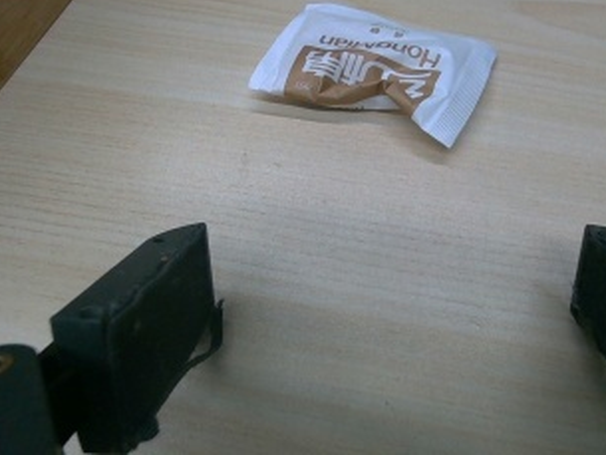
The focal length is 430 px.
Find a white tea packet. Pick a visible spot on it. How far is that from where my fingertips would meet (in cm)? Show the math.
Where the fingertips would meet: pixel (389, 241), depth ≈ 11.2 cm
White tea packet: pixel (348, 60), depth ≈ 13.2 cm
Ahead = object depth - fingertip depth = 13.2 - 11.2 = 2.0 cm
Right of the fingertips ≈ -1.1 cm
Down from the fingertips ≈ -5.4 cm
Total distance = sqrt(ahead^2 + right^2 + down^2) = sqrt(2.0^2 + (-1.1)^2 + (-5.4)^2) = 5.9 cm
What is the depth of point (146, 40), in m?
0.149
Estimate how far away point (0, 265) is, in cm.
10.9
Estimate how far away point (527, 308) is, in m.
0.104
